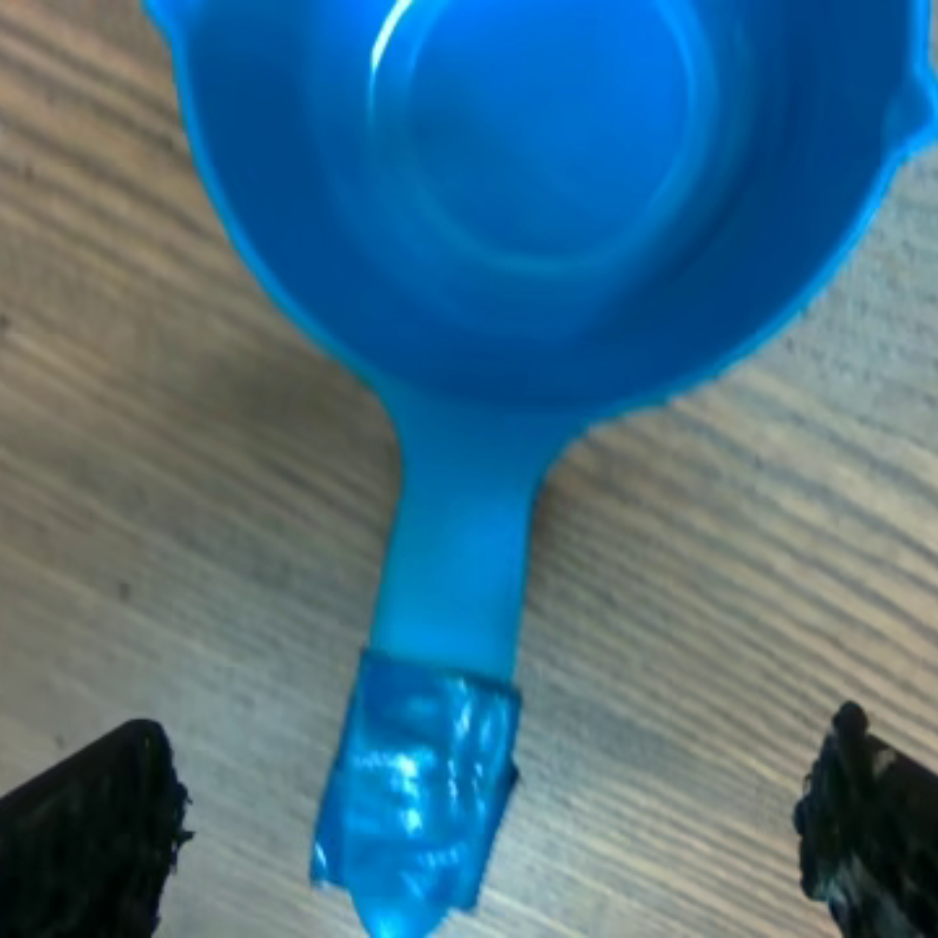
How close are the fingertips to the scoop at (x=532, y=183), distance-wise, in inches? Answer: 3.8
